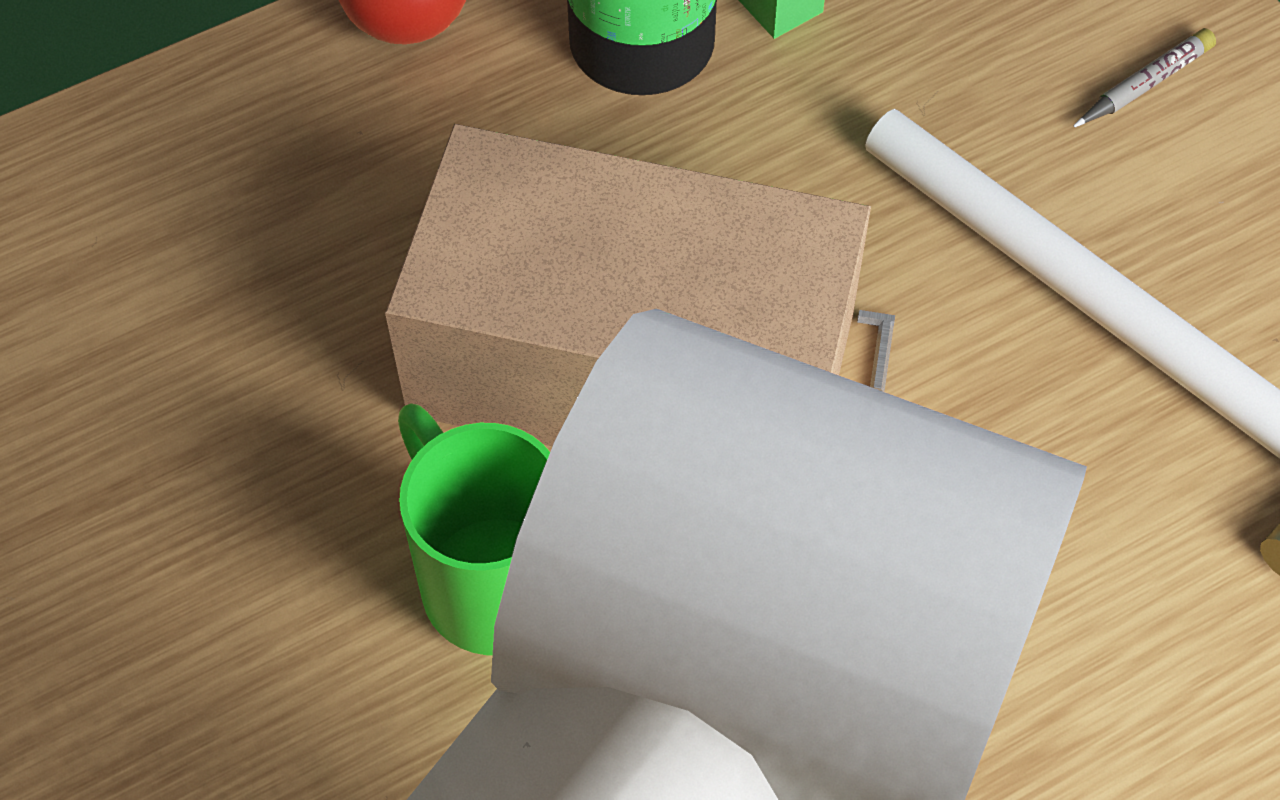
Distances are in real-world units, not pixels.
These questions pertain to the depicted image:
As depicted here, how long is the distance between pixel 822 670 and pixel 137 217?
0.706 metres

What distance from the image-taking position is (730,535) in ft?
1.173

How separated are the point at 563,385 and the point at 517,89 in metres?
0.220

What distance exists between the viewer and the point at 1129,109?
1017mm

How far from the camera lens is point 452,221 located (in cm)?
87.4

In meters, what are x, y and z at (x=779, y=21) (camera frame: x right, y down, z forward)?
(0.072, -0.195, 1.031)

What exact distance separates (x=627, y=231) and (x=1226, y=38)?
37.1 centimetres

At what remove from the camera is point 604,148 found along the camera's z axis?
1.006 metres

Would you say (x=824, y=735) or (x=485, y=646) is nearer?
(x=824, y=735)

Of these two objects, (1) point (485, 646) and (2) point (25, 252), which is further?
(2) point (25, 252)

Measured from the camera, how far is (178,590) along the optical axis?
0.888m

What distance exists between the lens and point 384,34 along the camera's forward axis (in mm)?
1010

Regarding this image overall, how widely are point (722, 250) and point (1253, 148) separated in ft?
1.022

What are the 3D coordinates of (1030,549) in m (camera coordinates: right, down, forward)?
(0.069, 0.026, 0.354)

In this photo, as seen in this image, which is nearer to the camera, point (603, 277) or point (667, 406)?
point (667, 406)

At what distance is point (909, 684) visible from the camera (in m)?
0.349

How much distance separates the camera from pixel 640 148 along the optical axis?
1006 mm

